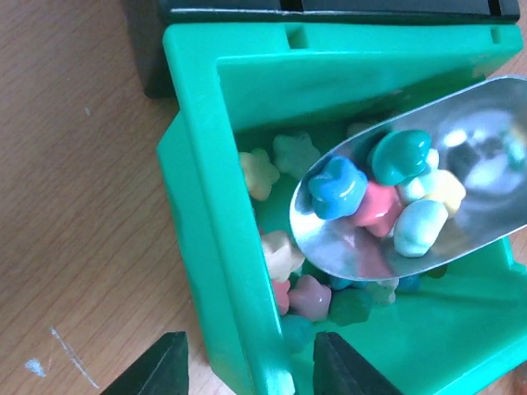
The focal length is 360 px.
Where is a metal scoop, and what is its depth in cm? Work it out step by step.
Position in the image: (489, 129)
Edge pixels: (402, 114), (460, 257)
Span in the image = √((460 - 402)² + (257 - 114)²) = 154 px
Actual span ≈ 5.9 cm
Distance = focal length × actual span / span in the image = 360 × 5.9 / 154 = 13.8 cm
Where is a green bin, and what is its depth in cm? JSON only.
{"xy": [251, 82], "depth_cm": 10.4}
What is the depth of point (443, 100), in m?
0.134
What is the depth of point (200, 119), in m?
0.083
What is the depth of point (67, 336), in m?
0.137
